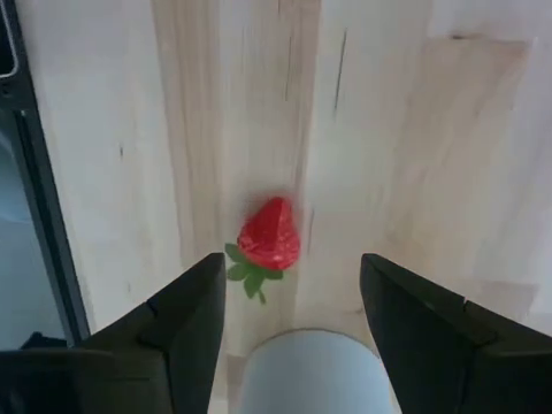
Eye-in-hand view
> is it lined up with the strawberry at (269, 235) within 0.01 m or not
no
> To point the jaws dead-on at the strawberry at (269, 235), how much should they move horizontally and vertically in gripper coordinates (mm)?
left by 11, down by 23
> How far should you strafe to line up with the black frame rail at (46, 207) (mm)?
left by 141
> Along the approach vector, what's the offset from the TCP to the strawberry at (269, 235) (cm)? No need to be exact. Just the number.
7
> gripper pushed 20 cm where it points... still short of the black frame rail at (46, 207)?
no
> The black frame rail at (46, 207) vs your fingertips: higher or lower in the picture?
higher
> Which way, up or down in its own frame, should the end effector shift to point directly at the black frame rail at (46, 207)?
down
